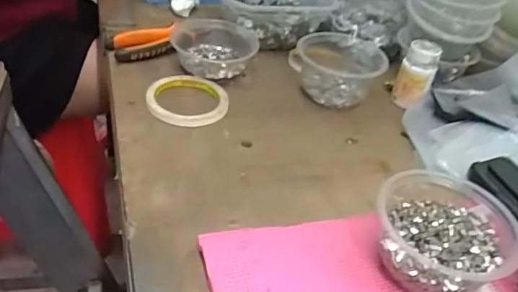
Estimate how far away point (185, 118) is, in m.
0.598
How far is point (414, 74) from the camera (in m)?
0.633
